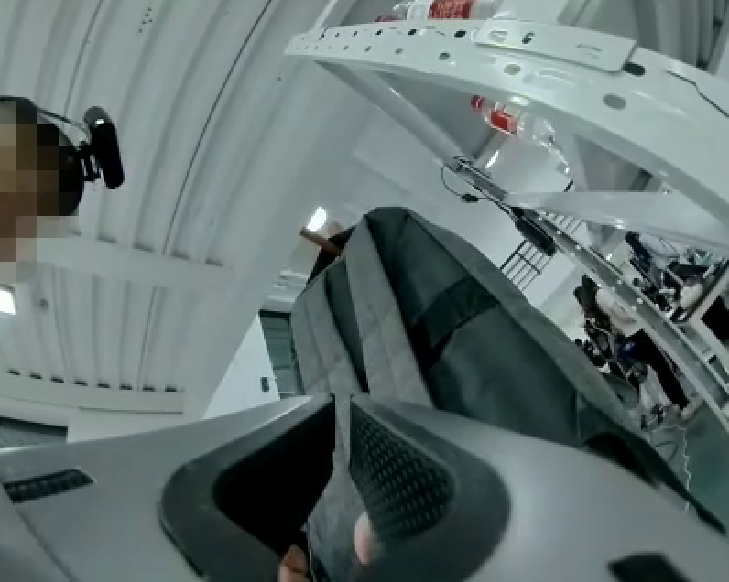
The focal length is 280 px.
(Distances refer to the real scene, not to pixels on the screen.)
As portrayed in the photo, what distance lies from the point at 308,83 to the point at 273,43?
279mm

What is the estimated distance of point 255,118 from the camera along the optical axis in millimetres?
1220

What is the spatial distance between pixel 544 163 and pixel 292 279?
5.253 m

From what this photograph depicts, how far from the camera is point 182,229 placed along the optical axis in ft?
4.834

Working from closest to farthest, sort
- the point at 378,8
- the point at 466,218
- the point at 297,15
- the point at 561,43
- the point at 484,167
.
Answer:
the point at 561,43
the point at 378,8
the point at 484,167
the point at 297,15
the point at 466,218

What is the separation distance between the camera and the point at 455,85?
0.144 meters

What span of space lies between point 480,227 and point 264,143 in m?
5.237

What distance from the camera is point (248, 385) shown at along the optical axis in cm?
346.9

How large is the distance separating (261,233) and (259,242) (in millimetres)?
64

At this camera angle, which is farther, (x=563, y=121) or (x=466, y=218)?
(x=466, y=218)

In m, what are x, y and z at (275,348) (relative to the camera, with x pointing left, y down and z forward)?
(1.405, 0.942, 4.284)

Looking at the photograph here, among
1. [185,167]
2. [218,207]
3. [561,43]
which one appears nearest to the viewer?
[561,43]

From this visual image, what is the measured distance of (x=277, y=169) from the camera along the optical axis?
4.835 ft

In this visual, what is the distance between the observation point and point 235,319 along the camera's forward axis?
6.458 ft

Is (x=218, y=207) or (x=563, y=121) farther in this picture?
(x=218, y=207)

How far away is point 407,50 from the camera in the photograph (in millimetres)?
167

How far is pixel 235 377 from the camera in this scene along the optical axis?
3416 millimetres

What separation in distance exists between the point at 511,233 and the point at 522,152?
1805 millimetres

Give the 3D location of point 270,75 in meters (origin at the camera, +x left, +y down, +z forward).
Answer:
(0.470, -1.080, 1.095)

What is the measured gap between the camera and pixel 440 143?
68.0 cm

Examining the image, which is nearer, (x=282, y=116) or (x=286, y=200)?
(x=282, y=116)

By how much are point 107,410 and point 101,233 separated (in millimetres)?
2112

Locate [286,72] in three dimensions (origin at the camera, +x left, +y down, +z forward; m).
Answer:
(0.389, -1.112, 1.115)
